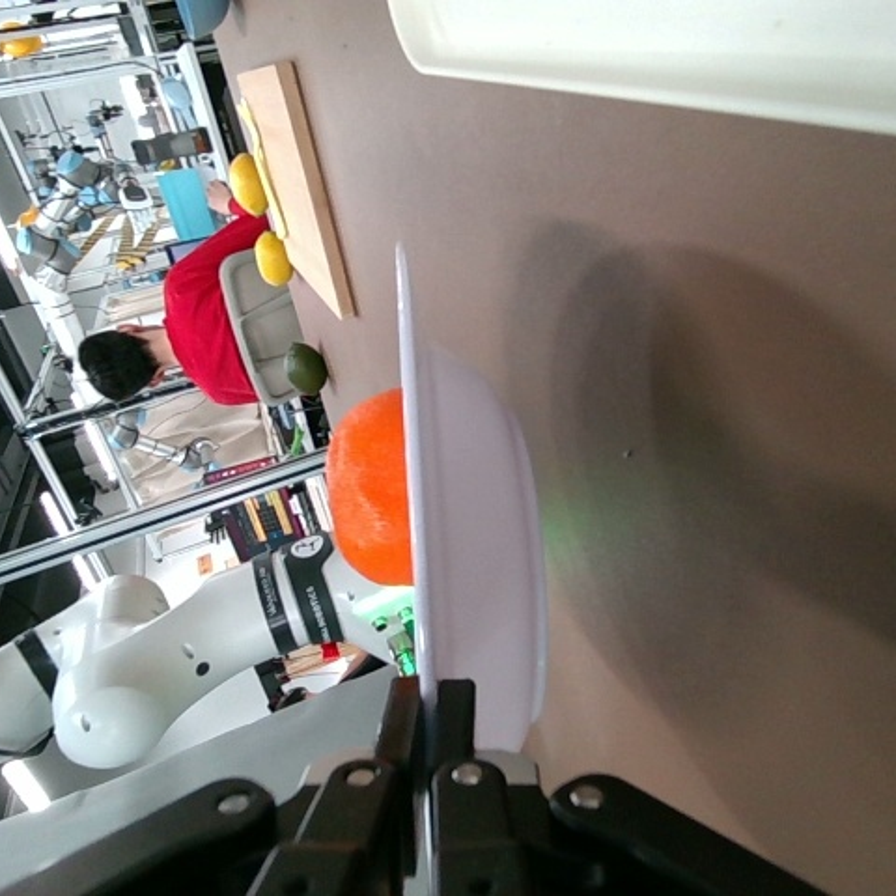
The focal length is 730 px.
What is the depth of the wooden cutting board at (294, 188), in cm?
72.7
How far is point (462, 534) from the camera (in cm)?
17.1
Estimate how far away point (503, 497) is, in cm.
18.5
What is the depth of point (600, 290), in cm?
26.4
